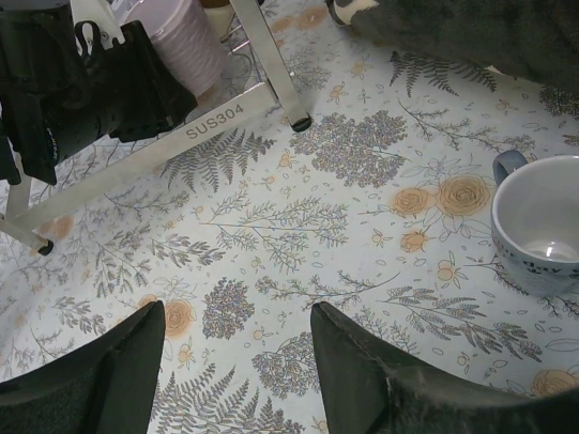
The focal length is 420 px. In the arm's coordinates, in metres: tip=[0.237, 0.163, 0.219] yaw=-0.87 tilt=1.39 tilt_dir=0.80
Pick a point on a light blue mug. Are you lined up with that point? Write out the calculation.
Light blue mug: pixel (542, 237)
Spot straight below the gripper: (370, 401)
Offset right in the image ≈ 0.140 m
Offset up in the image ≈ 0.103 m
Image right, in the arm's axes = (cos(yaw), sin(yaw)) = (cos(-0.87), sin(-0.87)) = (0.645, -0.764)
Image up, in the arm's axes = (-sin(yaw), cos(yaw)) = (0.764, 0.645)
Move = offset right × image right + offset up × image up = 0.140 × (0.645, -0.764) + 0.103 × (0.764, 0.645) = (0.169, -0.041) m
Goal = tip + move = (0.237, 0.163) + (0.169, -0.041) = (0.406, 0.122) m
Distance to move = √(0.169² + (-0.041)²) = 0.174 m
Lined up (within 0.02 m)? 0.174 ≥ 0.02, so no
